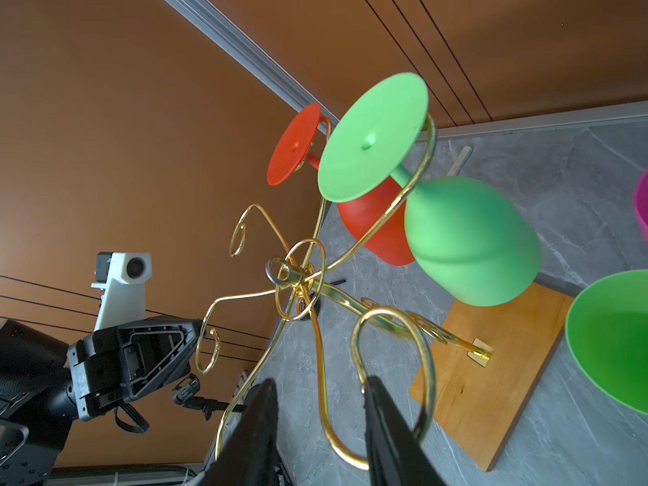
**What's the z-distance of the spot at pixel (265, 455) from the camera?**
It's about 3.0 in away.

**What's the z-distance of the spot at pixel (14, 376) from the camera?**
It's about 9.8 in away.

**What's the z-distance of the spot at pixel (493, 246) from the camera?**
It's about 6.9 in away.

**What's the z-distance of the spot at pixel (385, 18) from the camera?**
It's about 16.5 in away.

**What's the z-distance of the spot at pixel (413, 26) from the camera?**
It's about 16.2 in away.

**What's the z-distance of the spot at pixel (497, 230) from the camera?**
It's about 6.8 in away.

